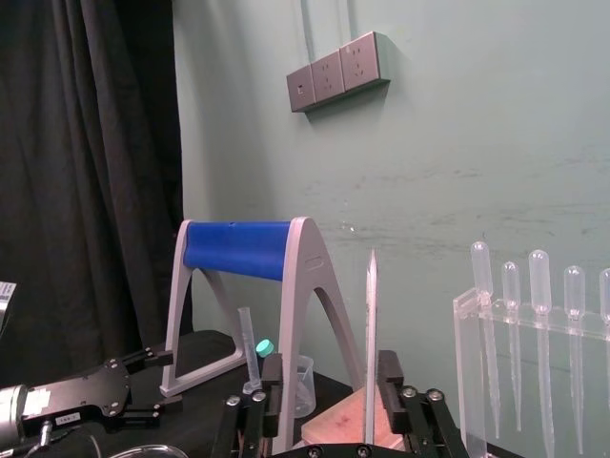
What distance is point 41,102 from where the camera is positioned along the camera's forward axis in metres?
1.054

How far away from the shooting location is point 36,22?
3.462ft

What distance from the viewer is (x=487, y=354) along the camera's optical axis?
36.7 cm

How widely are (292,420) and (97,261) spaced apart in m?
0.819

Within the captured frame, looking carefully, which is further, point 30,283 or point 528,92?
point 30,283

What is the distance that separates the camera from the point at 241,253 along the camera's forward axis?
1.609 feet

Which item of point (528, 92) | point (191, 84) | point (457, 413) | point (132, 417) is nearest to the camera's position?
point (132, 417)

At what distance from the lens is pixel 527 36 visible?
1.777 ft

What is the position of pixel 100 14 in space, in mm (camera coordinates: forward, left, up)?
(892, 500, 529)

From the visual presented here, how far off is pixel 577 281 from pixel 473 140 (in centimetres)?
39.6

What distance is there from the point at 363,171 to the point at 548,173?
35.4 cm

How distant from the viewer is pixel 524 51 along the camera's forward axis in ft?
1.794

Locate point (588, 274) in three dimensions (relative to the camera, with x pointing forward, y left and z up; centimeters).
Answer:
(53.5, -40.3, -5.6)

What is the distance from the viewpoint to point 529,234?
1.919 ft

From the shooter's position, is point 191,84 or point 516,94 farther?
point 191,84

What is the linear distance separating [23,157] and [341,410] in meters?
1.125

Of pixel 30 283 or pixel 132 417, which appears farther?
pixel 30 283

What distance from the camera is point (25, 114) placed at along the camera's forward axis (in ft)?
3.413

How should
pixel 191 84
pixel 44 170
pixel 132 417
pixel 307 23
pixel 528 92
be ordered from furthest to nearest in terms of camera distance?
pixel 191 84 → pixel 44 170 → pixel 307 23 → pixel 528 92 → pixel 132 417

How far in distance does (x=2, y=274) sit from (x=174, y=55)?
84.2cm

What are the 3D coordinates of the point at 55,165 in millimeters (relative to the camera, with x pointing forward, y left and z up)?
(1058, 719, 198)

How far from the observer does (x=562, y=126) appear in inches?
20.79

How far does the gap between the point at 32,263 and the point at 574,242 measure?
128.8cm
